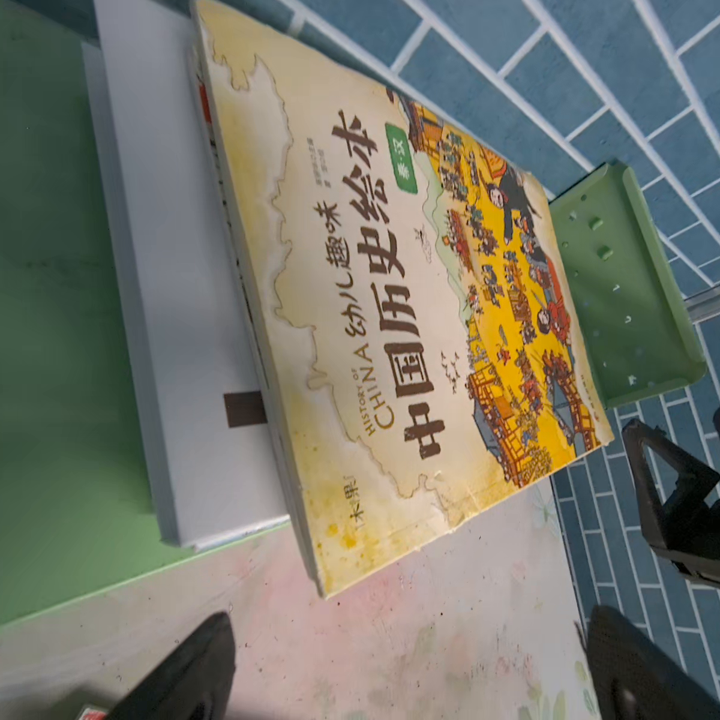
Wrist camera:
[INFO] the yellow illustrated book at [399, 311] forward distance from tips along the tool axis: 4.1 in
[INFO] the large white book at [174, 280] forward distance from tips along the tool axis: 2.5 in
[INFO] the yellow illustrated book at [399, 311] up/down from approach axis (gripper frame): 1.4 in up
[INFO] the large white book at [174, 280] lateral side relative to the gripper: left
